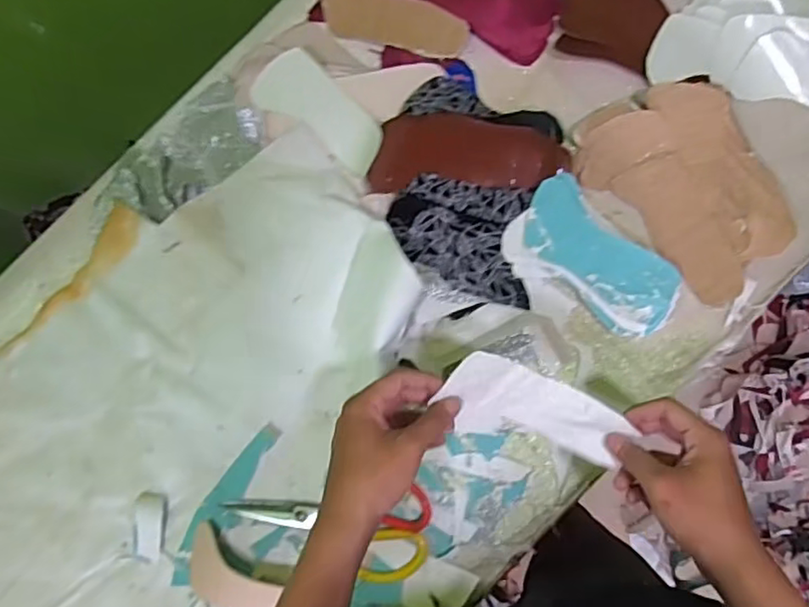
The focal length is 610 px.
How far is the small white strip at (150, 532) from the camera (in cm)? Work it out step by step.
Edges: (151, 492), (148, 562)
Real size ≈ 7.2 cm
Size in the image = √((151 − 148)² + (562 − 492)²) = 70 px
Distance from the camera = focal length × real size ÷ size in the image = 610 × 7.2 ÷ 70 = 62.7 cm
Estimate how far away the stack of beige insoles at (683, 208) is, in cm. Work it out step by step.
Edges: (617, 102), (771, 257)
Real size ≈ 21.9 cm
Size in the image = √((771 − 617)² + (257 − 102)²) = 218 px
Distance from the camera = focal length × real size ÷ size in the image = 610 × 21.9 ÷ 218 = 61.3 cm
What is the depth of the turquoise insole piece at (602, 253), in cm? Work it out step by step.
Edges: (532, 200), (666, 319)
Real size ≈ 18.0 cm
Size in the image = √((666 − 532)² + (319 − 200)²) = 179 px
Distance from the camera = focal length × real size ÷ size in the image = 610 × 18.0 ÷ 179 = 61.3 cm
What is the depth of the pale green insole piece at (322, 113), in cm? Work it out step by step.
Edges: (262, 69), (379, 150)
Real size ≈ 14.8 cm
Size in the image = √((379 − 262)² + (150 − 69)²) = 142 px
Distance from the camera = focal length × real size ÷ size in the image = 610 × 14.8 ÷ 142 = 63.6 cm
